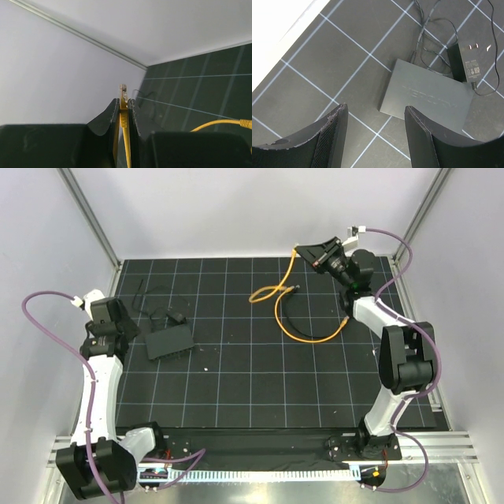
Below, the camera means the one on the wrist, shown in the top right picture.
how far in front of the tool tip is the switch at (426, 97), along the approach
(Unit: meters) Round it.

That'd be 0.11 m.

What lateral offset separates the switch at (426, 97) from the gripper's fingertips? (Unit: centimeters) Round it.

About 9 cm to the right.

